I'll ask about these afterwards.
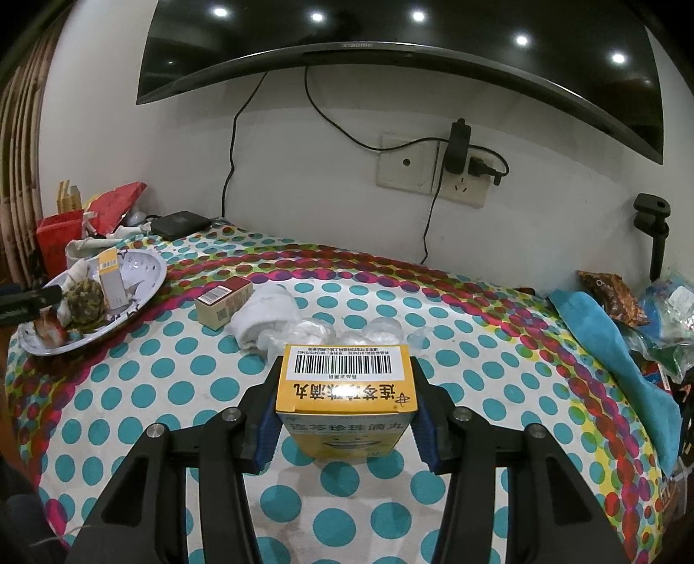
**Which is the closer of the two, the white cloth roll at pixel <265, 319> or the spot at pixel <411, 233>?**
white cloth roll at pixel <265, 319>

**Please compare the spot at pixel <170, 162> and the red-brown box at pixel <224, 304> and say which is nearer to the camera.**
red-brown box at pixel <224, 304>

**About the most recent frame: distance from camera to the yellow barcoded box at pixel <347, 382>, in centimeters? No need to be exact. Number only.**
9

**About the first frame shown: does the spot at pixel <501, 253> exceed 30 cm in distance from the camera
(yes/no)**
Yes.

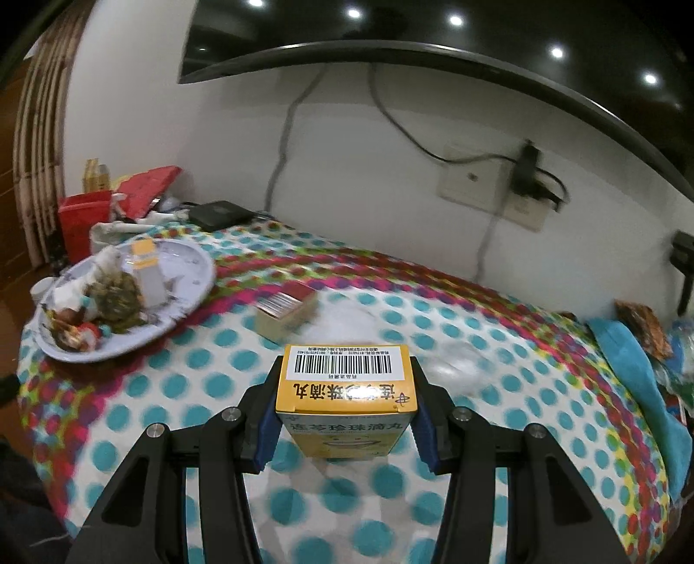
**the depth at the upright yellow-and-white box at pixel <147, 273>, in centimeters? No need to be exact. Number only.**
22

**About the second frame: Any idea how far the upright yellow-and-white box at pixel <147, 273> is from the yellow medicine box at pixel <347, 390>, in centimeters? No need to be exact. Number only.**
25

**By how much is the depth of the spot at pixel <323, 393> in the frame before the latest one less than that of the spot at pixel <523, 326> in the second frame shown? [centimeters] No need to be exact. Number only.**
22

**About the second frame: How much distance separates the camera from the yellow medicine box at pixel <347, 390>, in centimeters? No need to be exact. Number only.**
9

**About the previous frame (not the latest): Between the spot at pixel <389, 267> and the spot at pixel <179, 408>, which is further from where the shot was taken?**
spot at pixel <389, 267>

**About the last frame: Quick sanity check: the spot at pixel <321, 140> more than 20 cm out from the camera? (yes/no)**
Yes.

